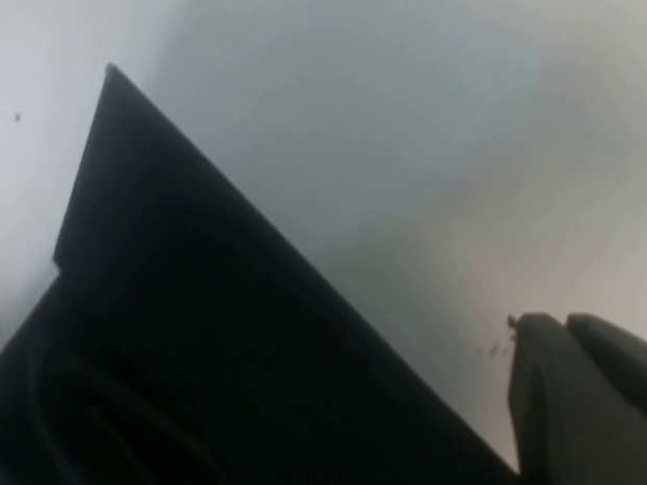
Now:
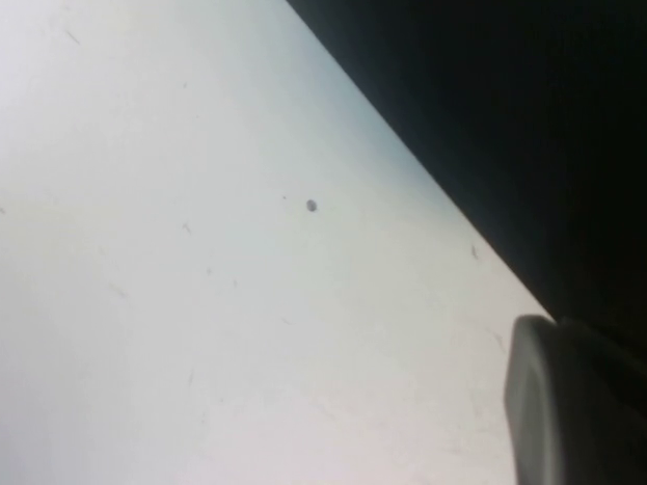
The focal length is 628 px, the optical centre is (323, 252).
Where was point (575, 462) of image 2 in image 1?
on the gripper
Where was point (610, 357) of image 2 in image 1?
on the gripper
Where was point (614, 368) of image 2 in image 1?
on the gripper
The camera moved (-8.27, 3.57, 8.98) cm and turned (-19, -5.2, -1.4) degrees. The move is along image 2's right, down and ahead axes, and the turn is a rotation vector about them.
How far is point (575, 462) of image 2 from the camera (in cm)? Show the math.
Same point in image 1: it moves with the camera, so can't triangulate
Depth by eye ≈ 4.7 cm
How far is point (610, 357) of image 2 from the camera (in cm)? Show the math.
Same point in image 1: it moves with the camera, so can't triangulate
Depth by eye ≈ 9.3 cm
